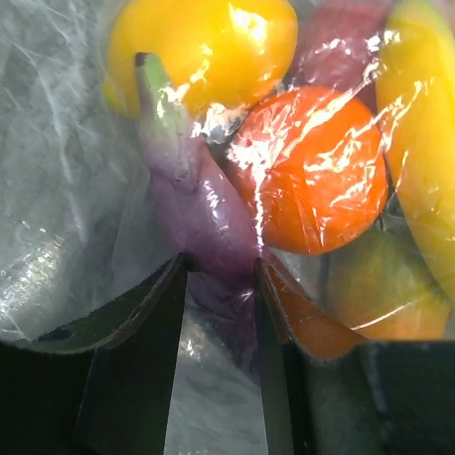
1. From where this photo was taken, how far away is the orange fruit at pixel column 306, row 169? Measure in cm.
15.0
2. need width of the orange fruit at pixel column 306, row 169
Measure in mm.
60
